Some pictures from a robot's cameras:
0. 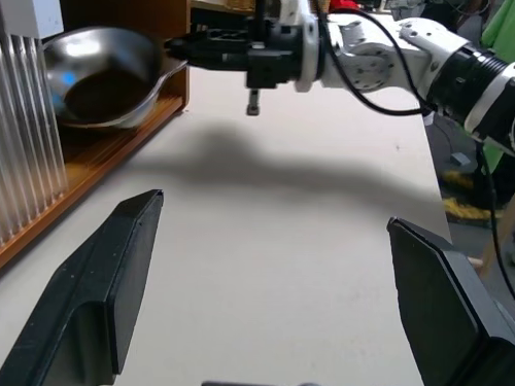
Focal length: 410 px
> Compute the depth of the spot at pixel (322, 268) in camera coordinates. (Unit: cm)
roughly 27.6 centimeters
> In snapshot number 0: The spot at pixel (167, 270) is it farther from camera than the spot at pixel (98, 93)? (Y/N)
N
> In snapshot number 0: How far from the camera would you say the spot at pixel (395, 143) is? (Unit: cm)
roughly 43.9 centimeters
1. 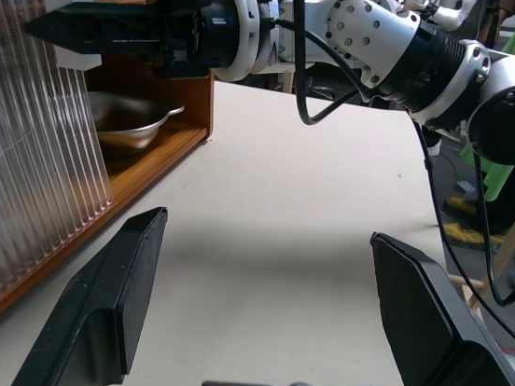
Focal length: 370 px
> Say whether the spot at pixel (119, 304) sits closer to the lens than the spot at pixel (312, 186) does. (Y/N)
Y
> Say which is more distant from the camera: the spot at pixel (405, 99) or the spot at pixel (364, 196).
the spot at pixel (364, 196)
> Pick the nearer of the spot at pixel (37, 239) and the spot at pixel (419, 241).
the spot at pixel (37, 239)
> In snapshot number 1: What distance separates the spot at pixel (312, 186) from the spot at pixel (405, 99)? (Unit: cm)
roughly 15.2 centimeters
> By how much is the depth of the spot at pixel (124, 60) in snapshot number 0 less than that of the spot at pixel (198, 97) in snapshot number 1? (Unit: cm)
8.2 centimeters
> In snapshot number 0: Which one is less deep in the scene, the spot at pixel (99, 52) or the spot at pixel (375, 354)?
the spot at pixel (375, 354)
